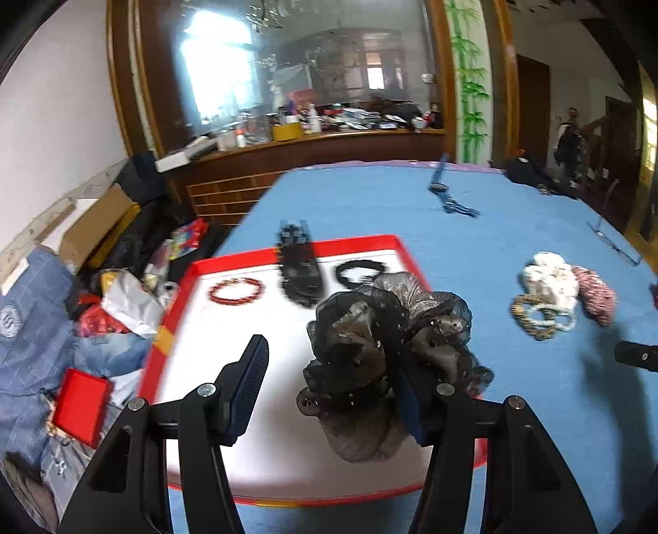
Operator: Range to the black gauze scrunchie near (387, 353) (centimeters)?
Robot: Roughly 10.1 centimetres
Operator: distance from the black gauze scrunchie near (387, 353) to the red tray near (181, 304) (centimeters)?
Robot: Roughly 24.7 centimetres
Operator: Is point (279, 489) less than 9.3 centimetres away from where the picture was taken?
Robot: No
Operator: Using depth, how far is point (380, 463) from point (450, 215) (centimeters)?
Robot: Roughly 38.5 centimetres
